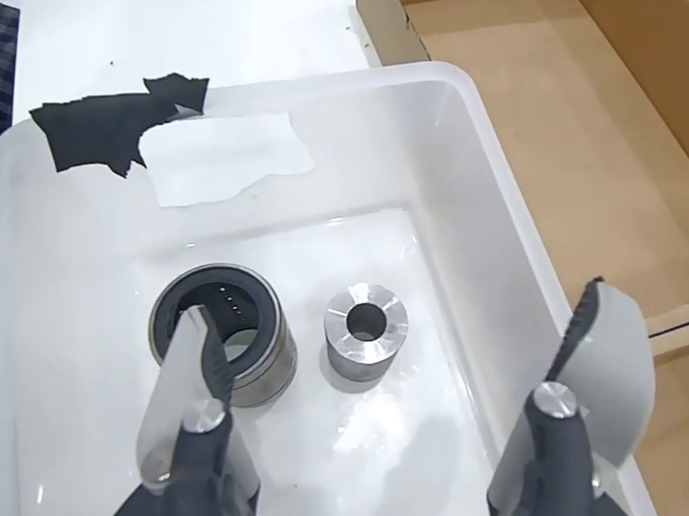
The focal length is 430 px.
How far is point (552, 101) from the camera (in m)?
0.32
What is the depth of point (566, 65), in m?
0.34
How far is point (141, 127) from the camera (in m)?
0.17
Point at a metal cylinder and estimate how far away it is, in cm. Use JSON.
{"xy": [363, 319], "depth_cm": 20.0}
